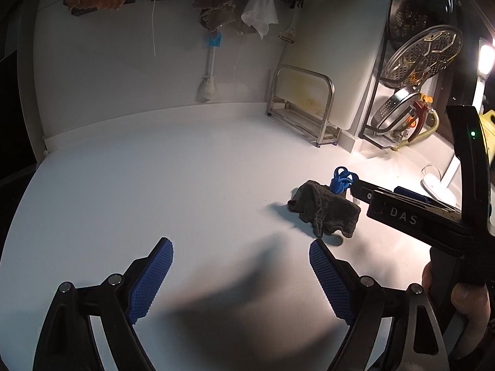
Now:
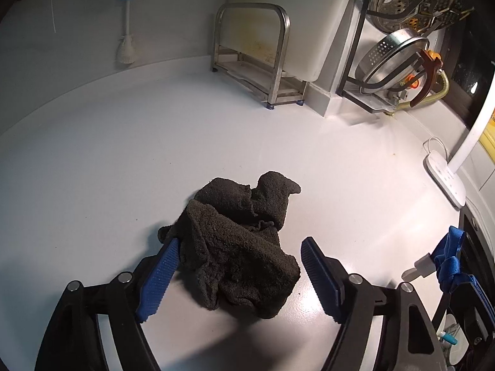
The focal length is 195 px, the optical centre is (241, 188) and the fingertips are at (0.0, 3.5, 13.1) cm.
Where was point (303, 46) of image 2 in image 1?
[342, 107]
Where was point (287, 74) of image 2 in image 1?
[330, 124]
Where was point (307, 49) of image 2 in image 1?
[344, 109]
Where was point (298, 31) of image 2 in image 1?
[337, 94]
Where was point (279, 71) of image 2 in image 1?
[325, 122]
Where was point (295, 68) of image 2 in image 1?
[335, 121]
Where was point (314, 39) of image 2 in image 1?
[349, 102]
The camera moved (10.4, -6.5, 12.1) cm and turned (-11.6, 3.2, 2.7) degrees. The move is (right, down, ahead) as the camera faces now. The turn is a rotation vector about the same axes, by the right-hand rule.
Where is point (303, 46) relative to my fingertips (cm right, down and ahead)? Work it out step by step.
Same point in image 1: (342, 107)
Lens distortion: too large to triangulate
Depth: about 19.5 cm
Right of the camera: about 8.0 cm
Down from the camera: about -18.3 cm
Offset = (right, down, depth) - fingertips = (8.0, -18.3, 19.5) - (0.0, 3.5, 13.1) = (8.0, -21.8, 6.4) cm
If I closed now, would that point be between the fingertips? no
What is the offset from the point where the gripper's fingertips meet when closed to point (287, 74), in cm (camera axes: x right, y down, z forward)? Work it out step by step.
Same point in image 1: (330, 124)
Lens distortion: too large to triangulate
Depth: about 24.6 cm
Right of the camera: about 6.7 cm
Down from the camera: about -16.7 cm
Offset = (right, down, depth) - fingertips = (6.7, -16.7, 24.6) - (0.0, 3.5, 13.1) = (6.7, -20.2, 11.5) cm
If I closed now, would that point be between the fingertips? no
